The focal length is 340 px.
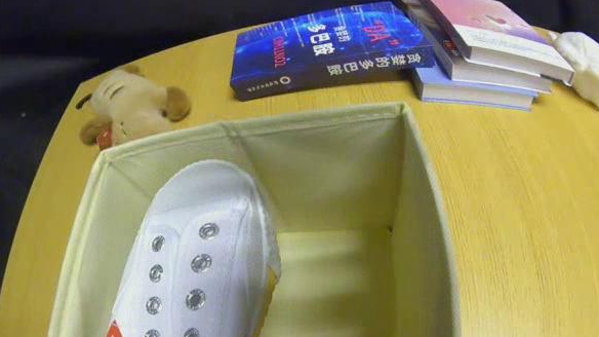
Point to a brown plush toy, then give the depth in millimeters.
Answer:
(126, 107), 431 millimeters

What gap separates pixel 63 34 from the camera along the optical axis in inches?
22.78

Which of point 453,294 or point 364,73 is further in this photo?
point 364,73

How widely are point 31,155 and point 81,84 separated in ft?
0.983

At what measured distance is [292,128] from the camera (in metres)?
0.185

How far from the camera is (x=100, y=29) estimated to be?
60.1 centimetres

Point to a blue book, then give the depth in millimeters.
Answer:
[328,50], 410 millimeters

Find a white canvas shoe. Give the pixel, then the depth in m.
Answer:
[183, 276], 0.126 m

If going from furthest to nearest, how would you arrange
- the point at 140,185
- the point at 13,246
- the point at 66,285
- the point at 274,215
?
the point at 13,246
the point at 274,215
the point at 140,185
the point at 66,285

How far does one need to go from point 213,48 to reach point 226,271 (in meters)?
0.583

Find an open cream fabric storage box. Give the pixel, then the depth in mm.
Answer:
(426, 276), 153 mm

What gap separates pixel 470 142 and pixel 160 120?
0.390 m

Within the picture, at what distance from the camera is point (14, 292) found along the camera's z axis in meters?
0.341

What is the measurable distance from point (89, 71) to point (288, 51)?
1.864ft

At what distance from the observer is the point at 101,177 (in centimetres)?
18.6

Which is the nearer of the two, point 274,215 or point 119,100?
point 274,215

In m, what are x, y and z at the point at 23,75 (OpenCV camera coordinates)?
(-0.662, -0.339, 0.626)

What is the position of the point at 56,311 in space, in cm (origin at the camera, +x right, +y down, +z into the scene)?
(-12.5, 8.0, 12.6)

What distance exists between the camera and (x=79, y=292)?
0.464ft

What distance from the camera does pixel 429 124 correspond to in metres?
0.383

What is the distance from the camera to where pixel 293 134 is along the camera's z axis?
0.189 meters

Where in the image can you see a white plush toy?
(596,69)
